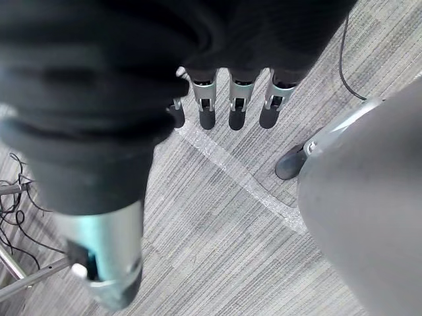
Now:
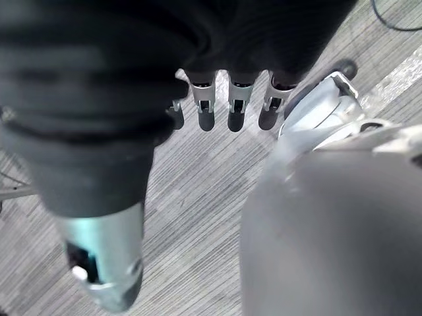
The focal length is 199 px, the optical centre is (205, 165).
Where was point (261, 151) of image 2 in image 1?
[260, 207]
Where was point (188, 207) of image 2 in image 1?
[200, 262]
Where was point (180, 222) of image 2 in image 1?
[195, 278]
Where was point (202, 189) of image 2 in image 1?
[210, 245]
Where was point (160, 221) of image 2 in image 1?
[177, 277]
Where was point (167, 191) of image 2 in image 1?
[180, 249]
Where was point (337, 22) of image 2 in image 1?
on the gripper
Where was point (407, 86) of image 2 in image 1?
hidden
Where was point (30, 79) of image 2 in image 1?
on the gripper
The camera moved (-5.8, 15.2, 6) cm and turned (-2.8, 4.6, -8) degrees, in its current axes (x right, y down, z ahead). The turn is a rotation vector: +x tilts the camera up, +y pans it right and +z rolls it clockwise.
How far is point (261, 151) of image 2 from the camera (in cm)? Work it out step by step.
Same point in image 1: (260, 207)
Lens distortion: small
Corrected for the turn = (260, 207) rotated by (2.8, -4.6, 8) degrees = (237, 202)
Parallax in y = 202 - 151 = 51 px
Pixels from centre = 202 - 165 = 37 px
Depth = (focal length × move down - pixels from centre × move ahead) / parallax = (199 × 15.2 - 37 × 6) / 51 = (3024.8 - 222) / 51 = 2802.8 / 51 = 55.0 cm
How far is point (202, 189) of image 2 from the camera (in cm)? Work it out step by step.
Same point in image 1: (210, 245)
Lens distortion: small
Corrected for the turn = (210, 245) rotated by (2.8, -4.6, 8) degrees = (184, 233)
Parallax in y = 233 - 189 = 44 px
Pixels from centre = 233 - 165 = 68 px
Depth = (focal length × move down - pixels from centre × move ahead) / parallax = (199 × 15.2 - 68 × 6) / 44 = (3024.8 - 408) / 44 = 2616.8 / 44 = 59.5 cm
